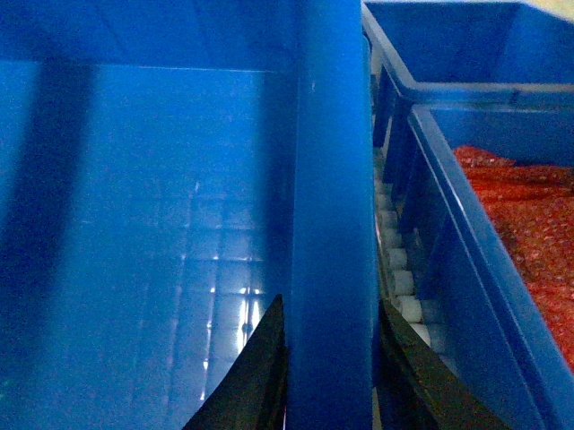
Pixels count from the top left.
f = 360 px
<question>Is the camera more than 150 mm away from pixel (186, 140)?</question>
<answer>yes</answer>
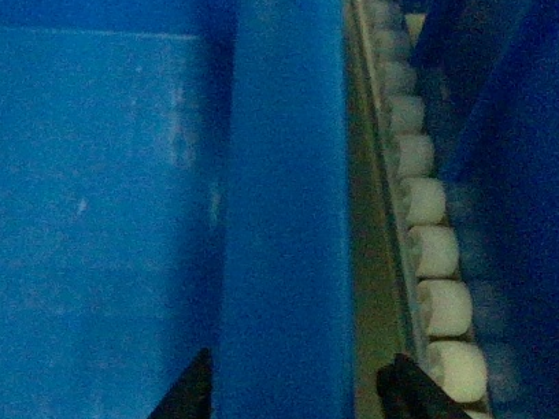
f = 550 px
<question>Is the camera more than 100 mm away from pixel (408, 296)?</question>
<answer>yes</answer>
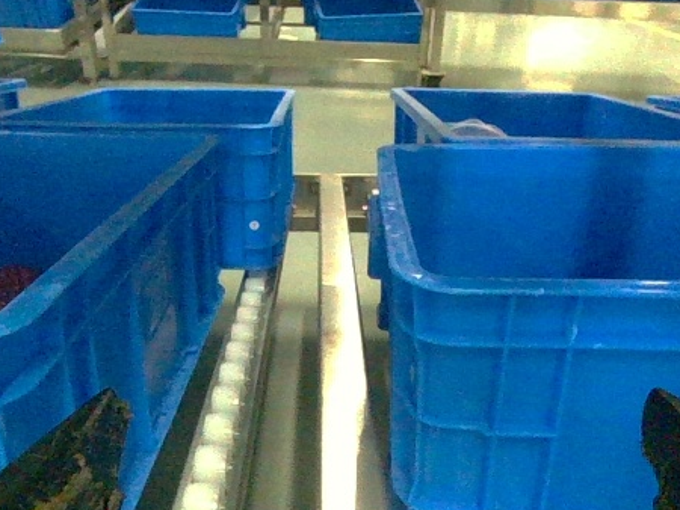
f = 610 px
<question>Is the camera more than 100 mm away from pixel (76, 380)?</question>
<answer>yes</answer>
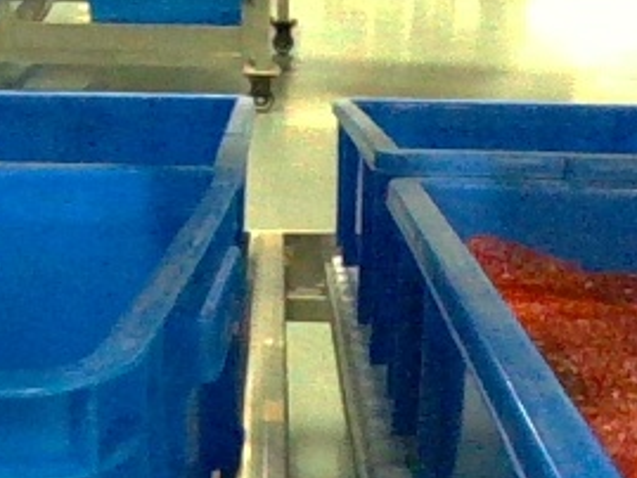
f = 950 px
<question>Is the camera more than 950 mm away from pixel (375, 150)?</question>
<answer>no</answer>
